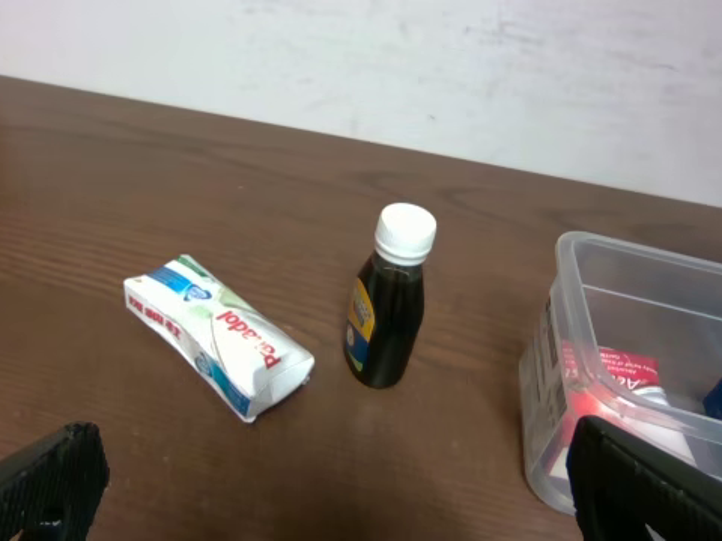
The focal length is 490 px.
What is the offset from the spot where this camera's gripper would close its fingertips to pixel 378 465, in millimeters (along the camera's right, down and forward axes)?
(17, 70, 167)

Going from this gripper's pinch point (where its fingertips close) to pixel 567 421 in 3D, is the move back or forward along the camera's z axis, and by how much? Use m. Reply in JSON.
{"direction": "forward", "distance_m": 0.127}

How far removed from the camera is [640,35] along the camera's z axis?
1.659 ft

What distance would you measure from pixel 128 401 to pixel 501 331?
0.835 feet

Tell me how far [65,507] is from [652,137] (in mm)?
637

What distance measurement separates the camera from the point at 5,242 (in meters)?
0.350

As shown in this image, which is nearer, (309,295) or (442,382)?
(442,382)

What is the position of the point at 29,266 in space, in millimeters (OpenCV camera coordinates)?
(-241, -3, 335)

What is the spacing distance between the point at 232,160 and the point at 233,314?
27.5cm

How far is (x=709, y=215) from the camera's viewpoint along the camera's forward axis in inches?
22.79

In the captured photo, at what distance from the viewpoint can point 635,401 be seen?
7.65 inches

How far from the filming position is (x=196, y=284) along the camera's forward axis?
298mm

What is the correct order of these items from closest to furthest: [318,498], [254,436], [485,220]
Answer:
[318,498]
[254,436]
[485,220]

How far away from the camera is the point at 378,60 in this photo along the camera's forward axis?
545 millimetres

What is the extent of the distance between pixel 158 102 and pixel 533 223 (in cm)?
47.0

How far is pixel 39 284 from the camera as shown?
323 millimetres

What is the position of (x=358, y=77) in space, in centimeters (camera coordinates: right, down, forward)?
(-0.4, -22.0, 55.7)

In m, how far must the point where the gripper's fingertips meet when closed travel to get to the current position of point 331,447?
0.182

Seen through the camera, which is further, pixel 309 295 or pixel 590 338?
pixel 309 295

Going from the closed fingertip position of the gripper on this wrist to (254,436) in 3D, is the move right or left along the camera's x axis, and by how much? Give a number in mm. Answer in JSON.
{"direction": "left", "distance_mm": 50}

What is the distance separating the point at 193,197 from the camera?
440 millimetres

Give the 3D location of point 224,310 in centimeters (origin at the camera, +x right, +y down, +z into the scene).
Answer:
(-8.1, 2.4, 28.5)

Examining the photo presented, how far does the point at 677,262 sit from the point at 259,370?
242mm

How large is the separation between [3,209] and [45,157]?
0.320 feet

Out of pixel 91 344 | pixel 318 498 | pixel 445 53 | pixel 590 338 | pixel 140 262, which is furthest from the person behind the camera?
pixel 445 53

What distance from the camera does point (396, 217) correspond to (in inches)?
9.91

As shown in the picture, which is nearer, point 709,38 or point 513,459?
point 513,459
